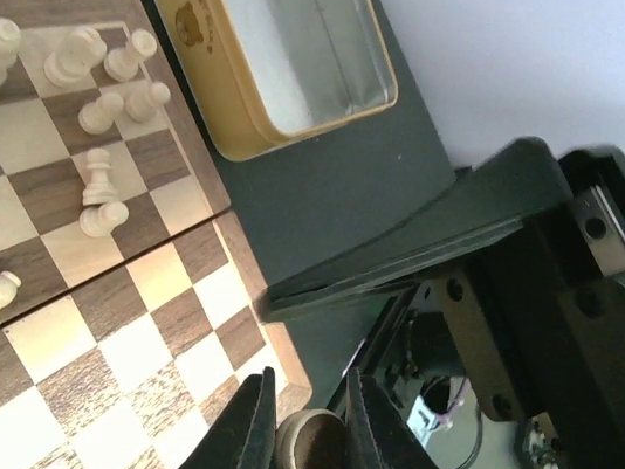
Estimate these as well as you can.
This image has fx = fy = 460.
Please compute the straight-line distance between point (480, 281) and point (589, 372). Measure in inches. 1.6 in.
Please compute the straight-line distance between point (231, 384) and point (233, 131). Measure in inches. 6.3 in.
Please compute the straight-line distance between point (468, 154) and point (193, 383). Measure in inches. 20.7 in.
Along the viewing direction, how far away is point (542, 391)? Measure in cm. 14.0 cm.
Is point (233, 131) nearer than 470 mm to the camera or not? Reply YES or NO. YES.
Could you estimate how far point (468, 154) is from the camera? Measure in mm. 648 mm.
